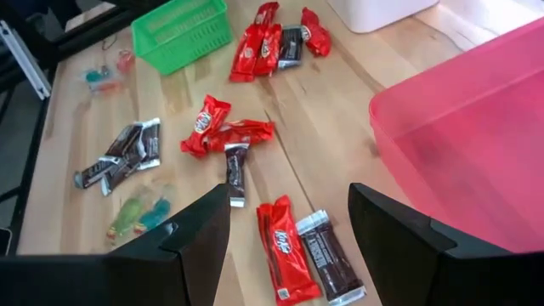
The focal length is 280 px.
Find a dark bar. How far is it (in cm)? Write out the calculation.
Location: (327, 254)
Endpoints: (313, 266), (344, 252)
Apparent size = √((344 − 313)² + (266 − 252)²) = 34 px
Physical size ≈ 2.8 cm
Distance from the camera = focal length × physical size / apparent size = 280 × 2.8 / 34 = 23.1 cm
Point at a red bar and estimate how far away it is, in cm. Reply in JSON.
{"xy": [285, 246], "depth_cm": 23.9}
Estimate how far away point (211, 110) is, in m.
0.351
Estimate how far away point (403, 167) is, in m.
0.206
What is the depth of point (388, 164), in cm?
25.2
